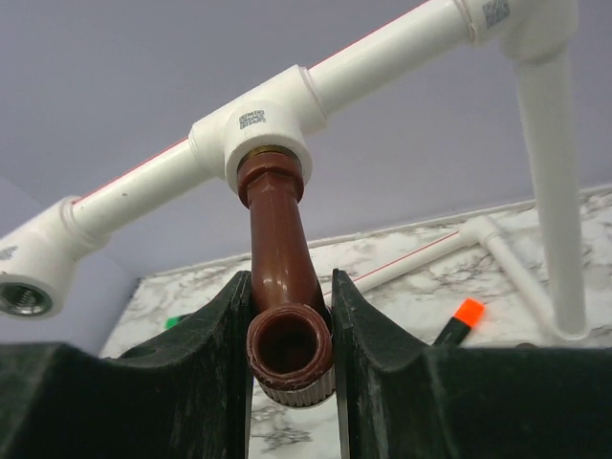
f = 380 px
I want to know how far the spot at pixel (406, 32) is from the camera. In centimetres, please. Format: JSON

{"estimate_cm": 17.2}

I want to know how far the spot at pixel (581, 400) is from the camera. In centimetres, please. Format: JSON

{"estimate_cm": 3.1}

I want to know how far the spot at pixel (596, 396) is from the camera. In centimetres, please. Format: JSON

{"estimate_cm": 3.1}

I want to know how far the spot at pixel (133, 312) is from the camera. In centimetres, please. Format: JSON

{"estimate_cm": 84.5}

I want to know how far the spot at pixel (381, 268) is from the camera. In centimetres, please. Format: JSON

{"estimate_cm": 57.4}

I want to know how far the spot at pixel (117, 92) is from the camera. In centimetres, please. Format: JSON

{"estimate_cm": 54.5}

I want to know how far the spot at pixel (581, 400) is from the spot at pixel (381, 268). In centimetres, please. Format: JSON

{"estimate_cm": 55.2}

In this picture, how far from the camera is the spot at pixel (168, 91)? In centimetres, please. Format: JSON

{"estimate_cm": 52.9}

